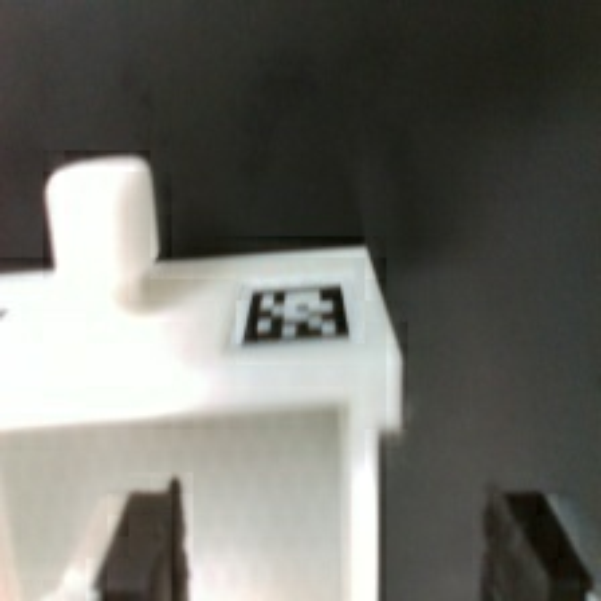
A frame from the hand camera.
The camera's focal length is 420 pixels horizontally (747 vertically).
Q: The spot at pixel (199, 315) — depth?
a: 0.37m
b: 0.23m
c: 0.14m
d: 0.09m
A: d: 0.09m
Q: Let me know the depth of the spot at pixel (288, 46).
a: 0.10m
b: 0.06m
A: a: 0.10m
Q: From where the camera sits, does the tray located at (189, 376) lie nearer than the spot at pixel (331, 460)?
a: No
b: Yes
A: b: Yes
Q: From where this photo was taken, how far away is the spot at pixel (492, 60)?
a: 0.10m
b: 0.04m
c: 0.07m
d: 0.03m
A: a: 0.10m
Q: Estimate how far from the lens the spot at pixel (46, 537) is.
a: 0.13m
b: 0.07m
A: a: 0.13m
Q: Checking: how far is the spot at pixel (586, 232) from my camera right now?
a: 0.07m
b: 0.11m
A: b: 0.11m
